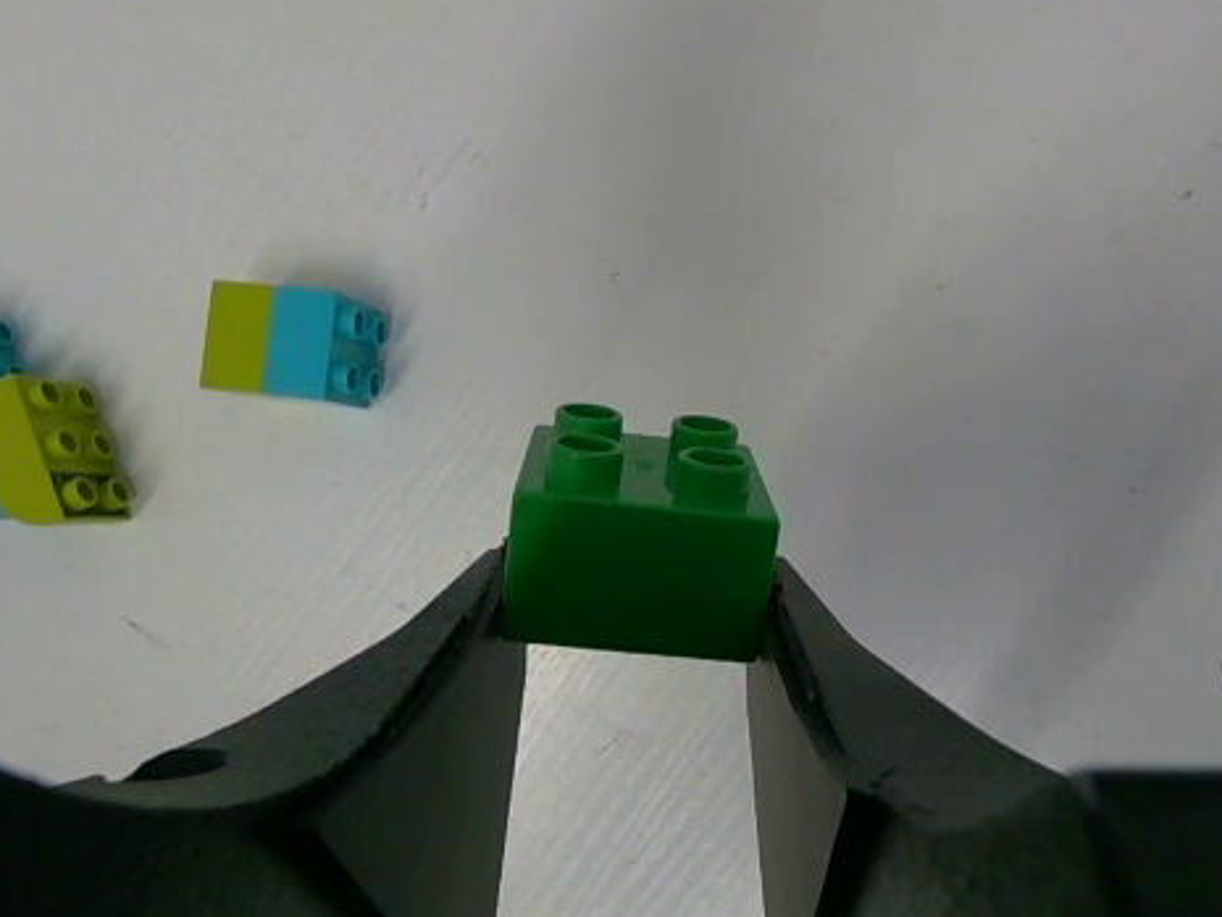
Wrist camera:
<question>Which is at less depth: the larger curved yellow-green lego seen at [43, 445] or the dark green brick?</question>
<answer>the dark green brick</answer>
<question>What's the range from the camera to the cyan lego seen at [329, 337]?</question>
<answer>28.9 centimetres</answer>
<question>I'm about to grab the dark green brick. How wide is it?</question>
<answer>3.1 centimetres</answer>
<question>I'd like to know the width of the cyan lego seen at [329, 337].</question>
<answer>3.3 centimetres</answer>
